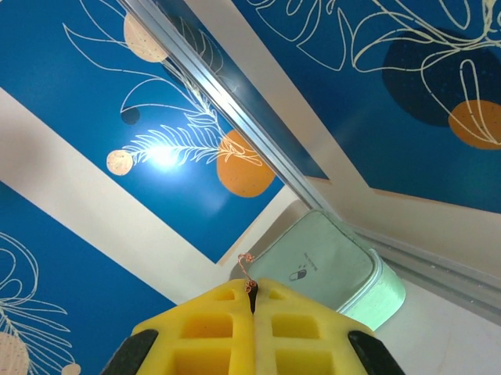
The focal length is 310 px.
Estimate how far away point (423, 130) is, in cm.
33.2
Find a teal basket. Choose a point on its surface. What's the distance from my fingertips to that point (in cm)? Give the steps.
Where the fingertips would meet: at (253, 297), depth ~ 9.4 cm
Teal basket: at (318, 258), depth ~ 55.3 cm
Forward = object depth - fingertip depth = 55.3 - 9.4 = 45.9 cm
Right of the fingertips ~ 12.5 cm
Down from the fingertips ~ 9.4 cm
Distance = sqrt(forward**2 + right**2 + down**2) = sqrt(45.9**2 + 12.5**2 + 9.4**2) = 48.5 cm
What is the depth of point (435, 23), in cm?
23.6
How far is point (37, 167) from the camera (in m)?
0.55
